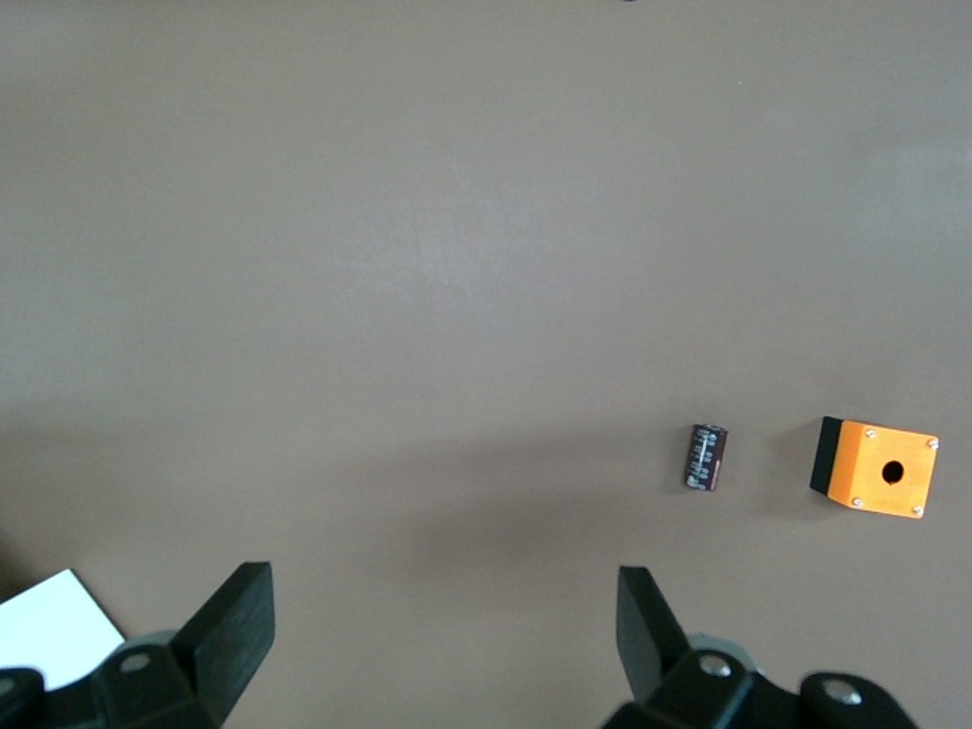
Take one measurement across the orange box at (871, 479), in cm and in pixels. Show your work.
Actual size ≈ 7.7 cm
Opposite edges: (866, 509), (881, 427)
Size in pixels = √((881 − 866)² + (509 − 427)²) = 83 px
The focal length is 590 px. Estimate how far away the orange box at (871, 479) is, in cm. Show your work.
Depth = focal length × actual size ÷ size in pixels = 590 × 7.7 ÷ 83 = 54.7 cm
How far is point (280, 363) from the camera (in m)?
0.577
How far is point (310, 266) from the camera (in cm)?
57.1
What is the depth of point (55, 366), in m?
0.574
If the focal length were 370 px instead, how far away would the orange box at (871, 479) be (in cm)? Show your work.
Depth = focal length × actual size ÷ size in pixels = 370 × 7.7 ÷ 83 = 34.3 cm
